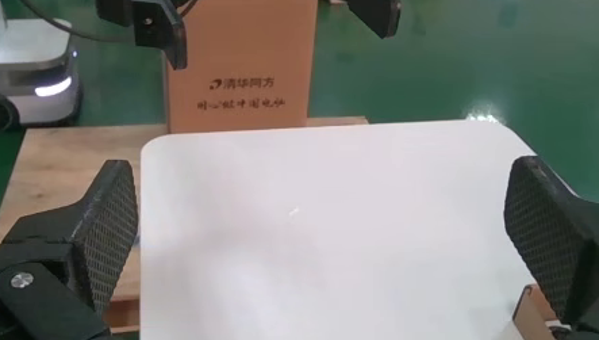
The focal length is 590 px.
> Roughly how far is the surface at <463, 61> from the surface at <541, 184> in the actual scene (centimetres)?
272.3 centimetres
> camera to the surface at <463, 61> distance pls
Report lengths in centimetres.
271.4 centimetres
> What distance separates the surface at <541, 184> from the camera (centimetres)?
13.1 centimetres
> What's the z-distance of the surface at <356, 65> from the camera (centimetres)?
267.0 centimetres
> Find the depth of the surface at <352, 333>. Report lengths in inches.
24.0 inches
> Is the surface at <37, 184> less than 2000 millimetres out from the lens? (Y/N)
Y
